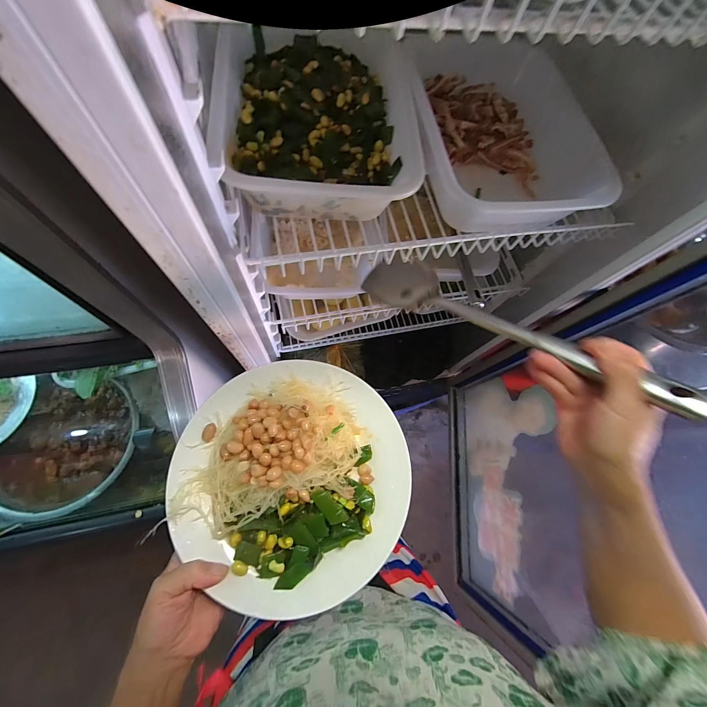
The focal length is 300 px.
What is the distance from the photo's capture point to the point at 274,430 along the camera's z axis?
30.6 cm

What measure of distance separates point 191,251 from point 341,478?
254 millimetres

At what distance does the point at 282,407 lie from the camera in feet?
1.099

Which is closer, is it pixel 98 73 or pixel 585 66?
pixel 98 73

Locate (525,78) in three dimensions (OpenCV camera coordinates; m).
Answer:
(0.242, -0.387, 0.424)

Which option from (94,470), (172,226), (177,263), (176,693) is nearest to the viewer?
(172,226)

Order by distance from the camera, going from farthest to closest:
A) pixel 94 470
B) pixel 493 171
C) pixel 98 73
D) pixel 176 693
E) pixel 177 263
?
pixel 94 470 > pixel 493 171 > pixel 176 693 > pixel 177 263 > pixel 98 73

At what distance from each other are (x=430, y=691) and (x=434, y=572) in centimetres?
108.8

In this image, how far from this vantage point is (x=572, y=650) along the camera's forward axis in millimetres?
276

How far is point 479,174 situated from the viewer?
1.357 ft

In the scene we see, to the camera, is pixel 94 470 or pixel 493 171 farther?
pixel 94 470

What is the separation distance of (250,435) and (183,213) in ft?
0.705

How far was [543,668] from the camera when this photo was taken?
294 mm

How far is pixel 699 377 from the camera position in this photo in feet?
1.797

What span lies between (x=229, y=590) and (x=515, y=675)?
0.245 m

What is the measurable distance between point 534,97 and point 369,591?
688 mm

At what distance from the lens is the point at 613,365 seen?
257mm

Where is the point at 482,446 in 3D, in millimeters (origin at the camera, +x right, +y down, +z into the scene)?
(353, 255, 823)

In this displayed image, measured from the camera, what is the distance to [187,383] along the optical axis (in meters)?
0.519

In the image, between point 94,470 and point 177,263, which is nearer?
point 177,263

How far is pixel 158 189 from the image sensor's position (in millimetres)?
167

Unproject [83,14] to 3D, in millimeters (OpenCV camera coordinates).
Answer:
(-92, -116, 103)

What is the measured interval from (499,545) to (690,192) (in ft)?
2.390
